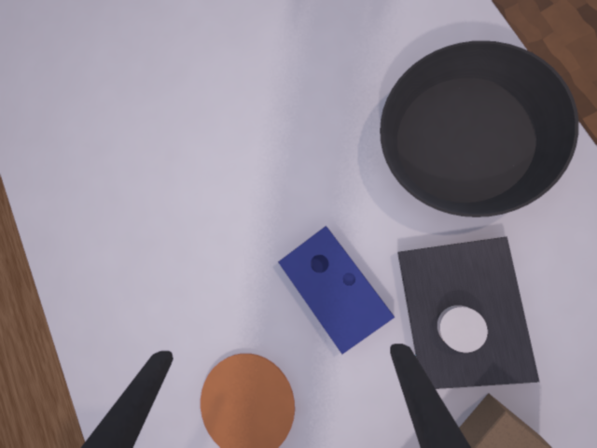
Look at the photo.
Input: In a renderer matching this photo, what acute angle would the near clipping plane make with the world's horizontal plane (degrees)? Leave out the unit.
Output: 13
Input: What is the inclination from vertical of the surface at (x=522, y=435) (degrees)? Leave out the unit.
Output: 89
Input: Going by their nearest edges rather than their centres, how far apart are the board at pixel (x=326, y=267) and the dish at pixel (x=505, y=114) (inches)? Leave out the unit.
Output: 3
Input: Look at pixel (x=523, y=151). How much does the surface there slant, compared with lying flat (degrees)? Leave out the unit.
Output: 0
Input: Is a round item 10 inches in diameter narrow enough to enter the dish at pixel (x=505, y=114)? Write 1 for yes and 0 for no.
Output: 0
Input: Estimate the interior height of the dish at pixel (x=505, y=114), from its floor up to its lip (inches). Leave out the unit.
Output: 1
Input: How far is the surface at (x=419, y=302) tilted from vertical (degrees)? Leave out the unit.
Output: 90
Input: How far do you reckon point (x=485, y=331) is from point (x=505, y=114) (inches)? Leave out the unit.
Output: 7
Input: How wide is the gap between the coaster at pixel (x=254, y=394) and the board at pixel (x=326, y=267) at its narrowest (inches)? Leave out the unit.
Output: 2
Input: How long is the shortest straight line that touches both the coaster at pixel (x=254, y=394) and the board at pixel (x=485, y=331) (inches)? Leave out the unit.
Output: 4
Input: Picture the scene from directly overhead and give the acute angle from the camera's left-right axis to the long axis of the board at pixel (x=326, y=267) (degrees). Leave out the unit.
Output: 54
